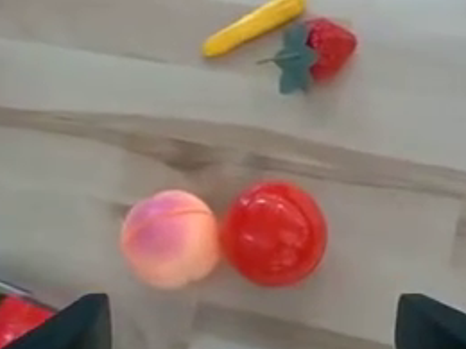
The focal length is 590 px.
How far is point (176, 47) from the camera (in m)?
0.355
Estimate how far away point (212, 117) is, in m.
0.346
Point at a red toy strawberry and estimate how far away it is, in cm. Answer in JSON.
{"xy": [314, 54], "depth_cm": 30.8}
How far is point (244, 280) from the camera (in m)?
0.331
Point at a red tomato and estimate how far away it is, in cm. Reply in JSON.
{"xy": [275, 229], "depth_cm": 29.1}
